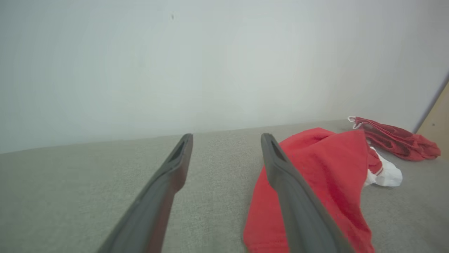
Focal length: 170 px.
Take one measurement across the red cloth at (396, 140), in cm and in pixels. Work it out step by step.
Physical size ≈ 5.9 cm
Edge pixels: (392, 153), (400, 128)
Size in the image = √((400 - 392)² + (153 - 128)²) = 26 px
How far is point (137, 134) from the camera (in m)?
0.499
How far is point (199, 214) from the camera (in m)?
0.208
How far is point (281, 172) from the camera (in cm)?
8.0
